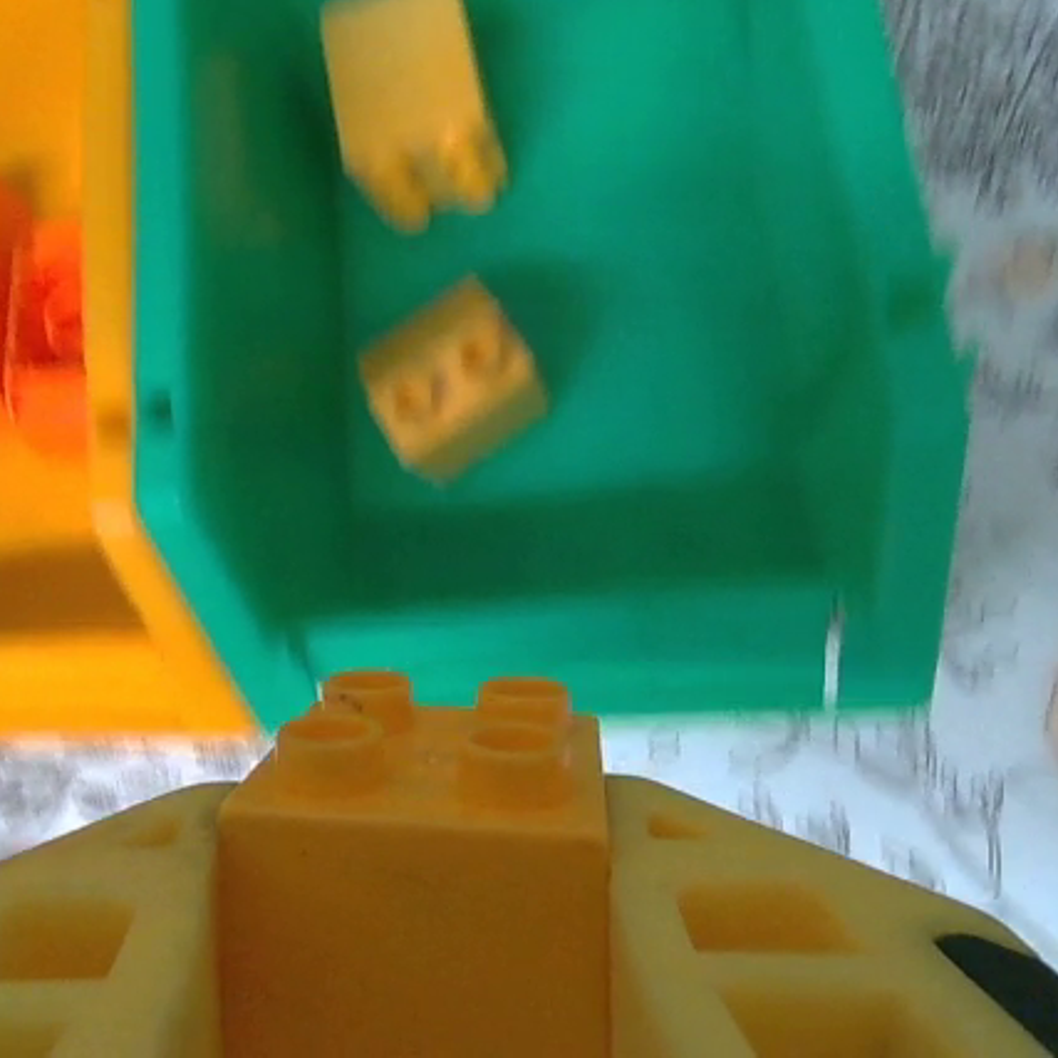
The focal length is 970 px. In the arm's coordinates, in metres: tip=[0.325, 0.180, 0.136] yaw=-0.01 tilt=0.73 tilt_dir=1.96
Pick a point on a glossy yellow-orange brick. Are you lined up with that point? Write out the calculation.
Glossy yellow-orange brick: at (415, 853)
Where the gripper would land if it went straight down: (408, 831)
Error right in the picture ≈ 0.009 m
Error up in the picture ≈ 0.002 m
Picture right, in the arm's axes = (cos(yaw), sin(yaw)) = (cos(-0.01), sin(-0.01)) = (1.000, -0.010)
Picture up, in the arm's axes = (-sin(yaw), cos(yaw)) = (0.010, 1.000)
Move = error right × picture right + error up × picture up = 0.009 × (1.000, -0.010) + 0.002 × (0.010, 1.000) = (0.009, 0.002) m
New position = tip + move = (0.325, 0.180) + (0.009, 0.002) = (0.334, 0.182) m
Length of the move = √(0.009² + 0.002²) = 0.009 m
Lined up (within 0.02 m)? 0.009 < 0.02, so yes
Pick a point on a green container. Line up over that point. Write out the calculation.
Green container: at (717, 271)
Where the gripper would land if it went straight down: (408, 831)
Error right in the picture ≈ 0.034 m
Error up in the picture ≈ 0.100 m
Picture right, in the arm's axes = (cos(yaw), sin(yaw)) = (cos(-0.01), sin(-0.01)) = (1.000, -0.010)
Picture up, in the arm's axes = (-sin(yaw), cos(yaw)) = (0.010, 1.000)
Move = error right × picture right + error up × picture up = 0.034 × (1.000, -0.010) + 0.100 × (0.010, 1.000) = (0.035, 0.100) m
New position = tip + move = (0.325, 0.180) + (0.035, 0.100) = (0.360, 0.280) m
Length of the move = √(0.035² + 0.100²) = 0.106 m
Lined up to begin with (within 0.02 m)? 0.106 ≥ 0.02, so no
